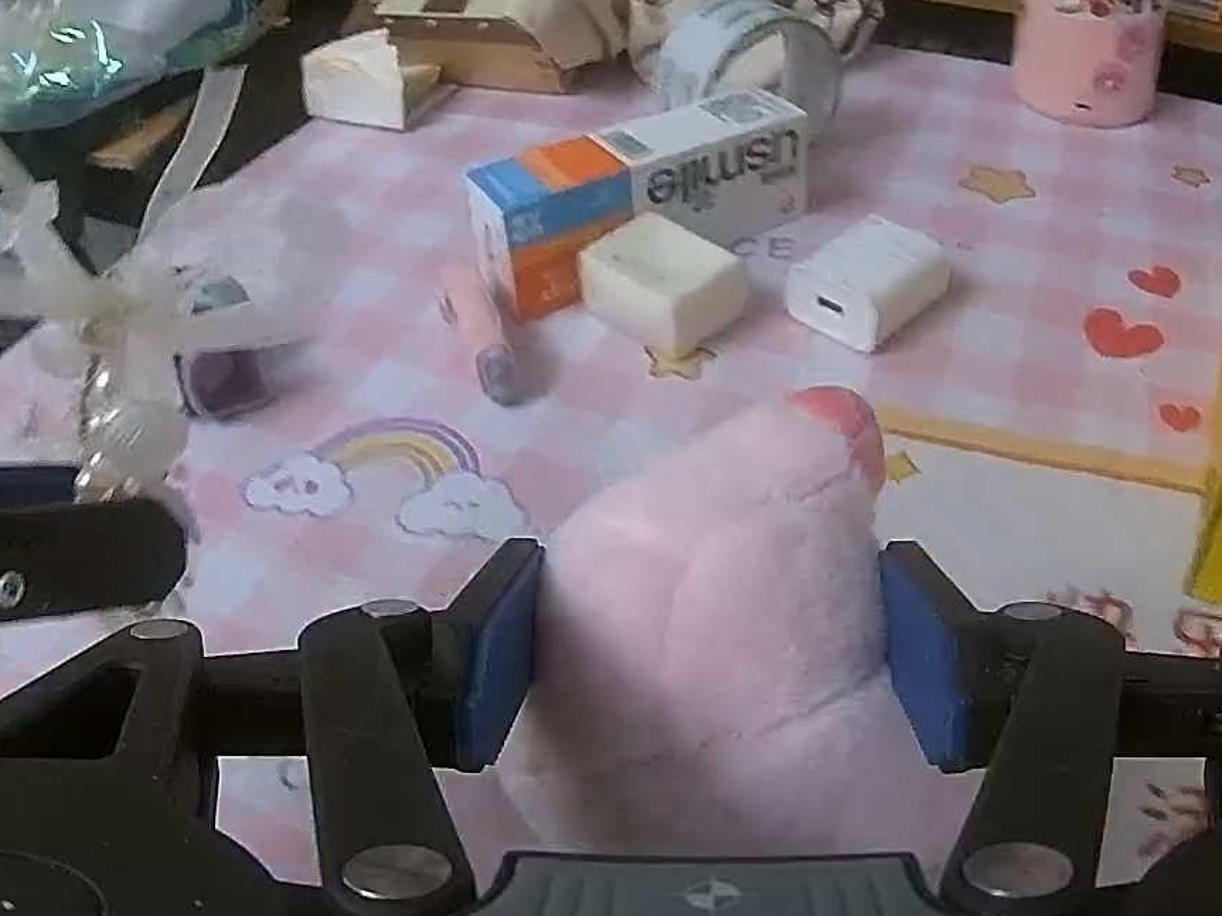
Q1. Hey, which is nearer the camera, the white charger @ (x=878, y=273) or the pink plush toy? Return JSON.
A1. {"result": "pink plush toy"}

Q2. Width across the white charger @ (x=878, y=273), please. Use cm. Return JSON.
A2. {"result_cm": 6.1}

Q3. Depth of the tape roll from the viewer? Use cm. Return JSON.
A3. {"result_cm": 48.1}

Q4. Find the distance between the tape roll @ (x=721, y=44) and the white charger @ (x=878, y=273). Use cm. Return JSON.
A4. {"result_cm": 14.5}

